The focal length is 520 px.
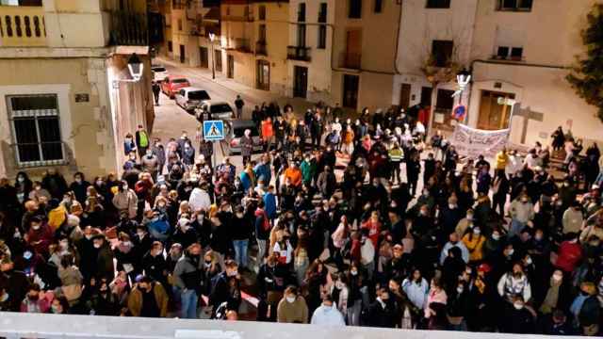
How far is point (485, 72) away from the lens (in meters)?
23.9

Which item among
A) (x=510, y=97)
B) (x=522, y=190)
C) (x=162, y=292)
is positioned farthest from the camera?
(x=510, y=97)

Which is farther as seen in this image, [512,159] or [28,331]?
[512,159]

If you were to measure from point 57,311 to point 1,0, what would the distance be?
9.27 meters

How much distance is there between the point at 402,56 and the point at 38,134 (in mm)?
19755

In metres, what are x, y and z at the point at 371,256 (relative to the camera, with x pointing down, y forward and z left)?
(1.54, 9.09, -1.24)

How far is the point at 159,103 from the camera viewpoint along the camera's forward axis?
33.6 m

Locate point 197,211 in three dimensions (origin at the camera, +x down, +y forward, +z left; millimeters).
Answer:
(821, 10094, 2038)

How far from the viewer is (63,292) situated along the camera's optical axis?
7.65 meters

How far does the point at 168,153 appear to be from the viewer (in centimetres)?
1524

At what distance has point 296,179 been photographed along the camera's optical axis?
1299 centimetres

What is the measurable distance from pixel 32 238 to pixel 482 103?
20595 mm

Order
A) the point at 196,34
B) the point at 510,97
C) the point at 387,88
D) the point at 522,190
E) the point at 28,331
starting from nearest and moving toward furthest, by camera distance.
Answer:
1. the point at 28,331
2. the point at 522,190
3. the point at 510,97
4. the point at 387,88
5. the point at 196,34

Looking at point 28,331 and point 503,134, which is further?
point 503,134

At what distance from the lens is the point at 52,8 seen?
1295 cm

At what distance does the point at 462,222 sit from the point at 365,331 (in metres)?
8.67

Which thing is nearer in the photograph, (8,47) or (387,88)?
(8,47)

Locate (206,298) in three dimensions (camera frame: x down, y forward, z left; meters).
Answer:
(2.23, 8.92, 1.64)

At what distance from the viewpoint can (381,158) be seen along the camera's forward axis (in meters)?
14.5

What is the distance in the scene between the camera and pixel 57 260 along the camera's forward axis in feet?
27.1

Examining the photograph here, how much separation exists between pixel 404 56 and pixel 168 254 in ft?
72.7

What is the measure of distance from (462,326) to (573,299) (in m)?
1.98

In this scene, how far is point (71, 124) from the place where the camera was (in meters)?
13.7
